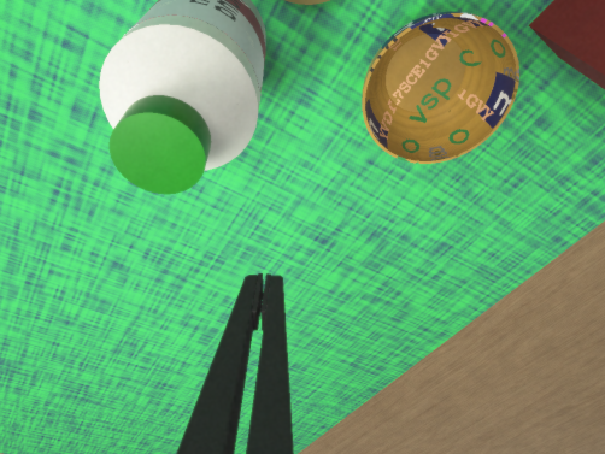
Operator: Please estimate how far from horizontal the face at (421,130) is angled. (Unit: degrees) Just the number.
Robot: 54
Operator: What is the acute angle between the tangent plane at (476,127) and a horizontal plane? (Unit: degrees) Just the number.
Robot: 71
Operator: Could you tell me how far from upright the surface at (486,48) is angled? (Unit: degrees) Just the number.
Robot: 33
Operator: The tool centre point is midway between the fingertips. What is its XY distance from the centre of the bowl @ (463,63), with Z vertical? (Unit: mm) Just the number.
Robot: 86
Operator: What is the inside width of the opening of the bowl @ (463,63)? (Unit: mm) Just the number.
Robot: 78
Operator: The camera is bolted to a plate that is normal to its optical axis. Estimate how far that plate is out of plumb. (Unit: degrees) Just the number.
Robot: 50
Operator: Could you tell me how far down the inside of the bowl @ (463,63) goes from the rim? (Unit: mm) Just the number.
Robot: 31
